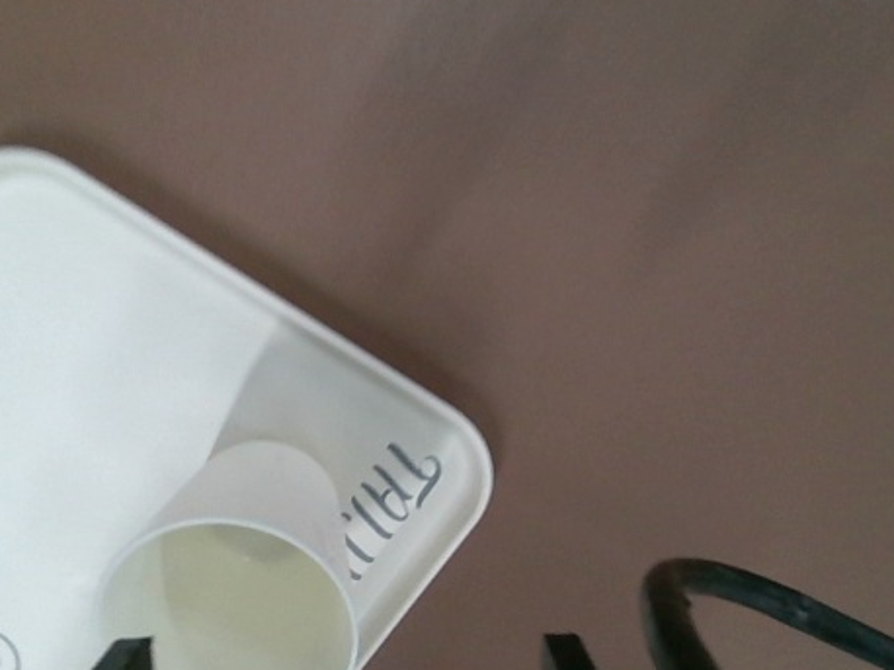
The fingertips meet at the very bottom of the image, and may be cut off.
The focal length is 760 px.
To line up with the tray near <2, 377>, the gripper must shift left.
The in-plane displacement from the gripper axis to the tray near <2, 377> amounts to 0.133 metres left and 0.047 metres up.
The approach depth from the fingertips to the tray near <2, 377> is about 0.121 metres.
